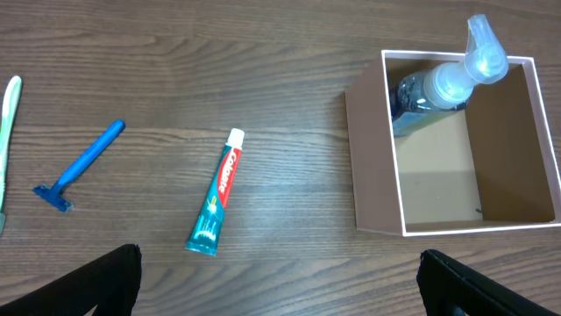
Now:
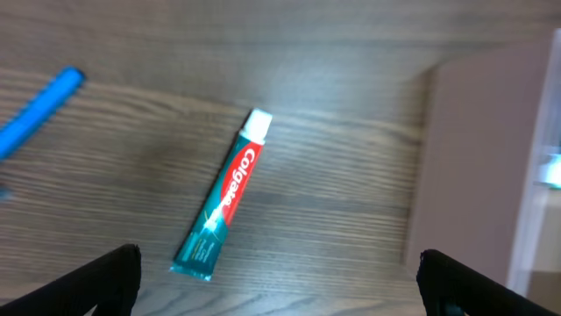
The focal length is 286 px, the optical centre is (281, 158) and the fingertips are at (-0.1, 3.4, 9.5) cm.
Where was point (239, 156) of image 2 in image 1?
[226, 158]
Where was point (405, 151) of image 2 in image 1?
[338, 146]
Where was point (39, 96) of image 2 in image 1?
[98, 139]
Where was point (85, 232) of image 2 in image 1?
[124, 228]
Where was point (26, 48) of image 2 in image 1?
[89, 113]
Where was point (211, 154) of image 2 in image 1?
[208, 163]
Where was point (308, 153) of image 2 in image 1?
[273, 155]
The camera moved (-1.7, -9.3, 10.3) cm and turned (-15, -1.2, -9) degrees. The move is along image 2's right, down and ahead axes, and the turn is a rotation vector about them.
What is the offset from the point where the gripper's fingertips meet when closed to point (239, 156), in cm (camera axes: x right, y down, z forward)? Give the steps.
In image 1: (226, 158)
Lens distortion: small
Without the rotation = (226, 158) rotated by (15, 1.2, 9) degrees = (237, 73)
Disparity in y = 73 - 156 = -83 px
Pixels from centre = 73 - 158 = -85 px
Depth = (focal length * move down - pixels from centre * move ahead) / disparity = (286 * (-9.3) - (-85) * 10.3) / (-83) = (-2659.8 - (-875.5)) / (-83) = -1784.3 / (-83) = 21.5 cm
Right of the camera = (x - centre x) * depth / focal length = (239 - 281) * 21.5 / 286 = -3.2 cm
Down from the camera = (y - centre y) * depth / focal length = (156 - 158) * 21.5 / 286 = -0.2 cm
From the fingertips = (right, down, depth) - fingertips = (-3.2, -0.2, 21.5) - (-0.1, 3.4, 9.5) = (-3.1, -3.6, 12.0) cm
Would the fingertips close on that exact spot? no
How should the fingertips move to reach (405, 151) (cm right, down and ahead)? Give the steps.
In image 1: (338, 146)
Lens distortion: small
Without the rotation = (338, 146) rotated by (15, 1.2, 9) degrees = (354, 79)
Disparity in y = 79 - 151 = -72 px
Pixels from centre = 79 - 158 = -79 px
Depth = (focal length * move down - pixels from centre * move ahead) / disparity = (286 * (-9.3) - (-79) * 10.3) / (-72) = (-2659.8 - (-813.7)) / (-72) = -1846.1 / (-72) = 25.6 cm
Right of the camera = (x - centre x) * depth / focal length = (405 - 281) * 25.6 / 286 = 11.1 cm
Down from the camera = (y - centre y) * depth / focal length = (151 - 158) * 25.6 / 286 = -0.6 cm
From the fingertips = (right, down, depth) - fingertips = (11.1, -0.6, 25.6) - (-0.1, 3.4, 9.5) = (11.2, -4.0, 16.1) cm
Would the fingertips close on that exact spot? no
